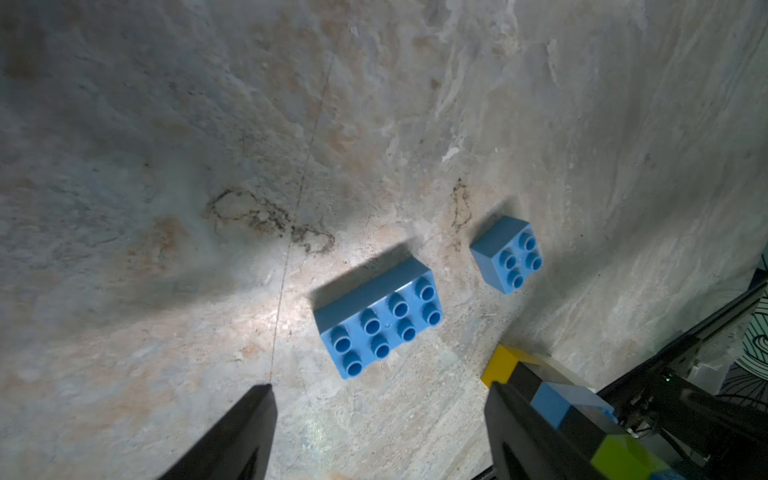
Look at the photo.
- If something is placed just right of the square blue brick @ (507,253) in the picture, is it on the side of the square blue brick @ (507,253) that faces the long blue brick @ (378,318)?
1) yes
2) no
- 2
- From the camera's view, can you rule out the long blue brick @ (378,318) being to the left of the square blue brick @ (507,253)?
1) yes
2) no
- 2
